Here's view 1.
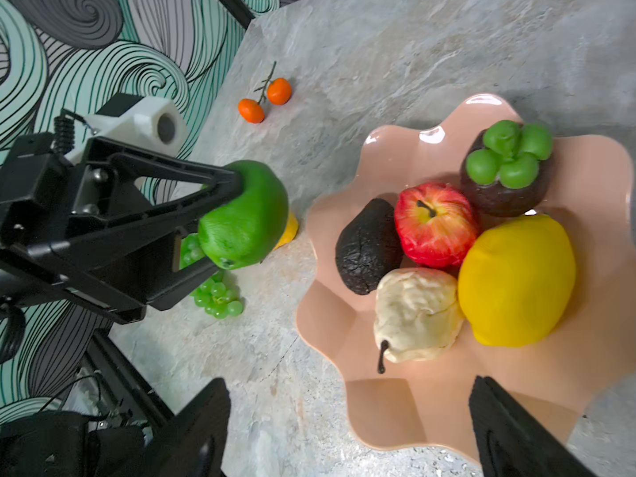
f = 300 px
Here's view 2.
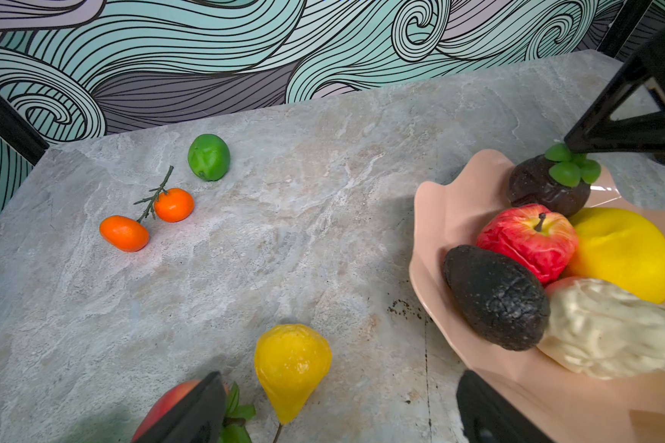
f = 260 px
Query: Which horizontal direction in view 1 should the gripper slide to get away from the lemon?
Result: left
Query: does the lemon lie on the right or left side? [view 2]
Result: right
